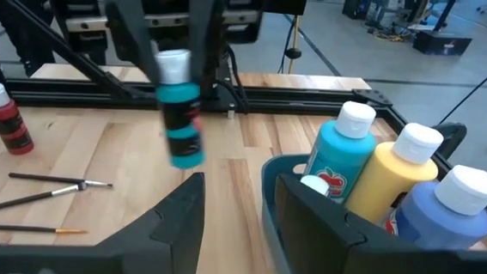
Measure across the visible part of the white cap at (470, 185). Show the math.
Real span ≈ 3.3 cm
Edges: (450, 209), (484, 171)
Span in pixels = sqrt((484 - 450)^2 + (209 - 171)^2) = 51 px
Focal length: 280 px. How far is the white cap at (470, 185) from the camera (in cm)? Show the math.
Depth = focal length * real span / span in pixels = 280 * 3.3 / 51 = 18.1 cm
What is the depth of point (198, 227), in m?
0.092
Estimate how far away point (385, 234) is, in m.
0.062
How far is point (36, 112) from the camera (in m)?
0.483
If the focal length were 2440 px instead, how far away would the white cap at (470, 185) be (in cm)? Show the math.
Depth = focal length * real span / span in pixels = 2440 * 3.3 / 51 = 157.9 cm
